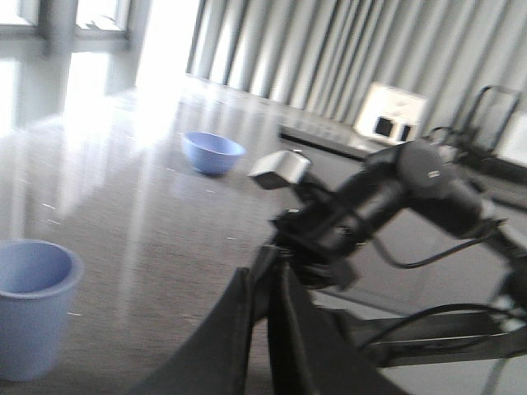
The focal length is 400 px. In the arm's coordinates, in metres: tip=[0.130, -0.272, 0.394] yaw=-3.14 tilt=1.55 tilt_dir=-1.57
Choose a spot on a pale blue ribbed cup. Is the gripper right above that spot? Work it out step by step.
Pale blue ribbed cup: pixel (41, 273)
Going straight down, the gripper lands: below the image
Offset right in the image ≈ -0.172 m
Offset up in the image ≈ 0.245 m
Image right, in the arm's axes = (cos(yaw), sin(yaw)) = (cos(-3.14), sin(-3.14)) = (-1.000, -0.002)
Image up, in the arm's axes = (-sin(yaw), cos(yaw)) = (0.002, -1.000)
Move = offset right × image right + offset up × image up = -0.172 × (-1.000, -0.002) + 0.245 × (0.002, -1.000) = (0.172, -0.245) m
New position = tip + move = (0.130, -0.272) + (0.172, -0.245) = (0.302, -0.517) m
Distance to move = √(0.172² + (-0.245)²) = 0.299 m
Lined up (within 0.02 m)? 0.299 ≥ 0.02, so no
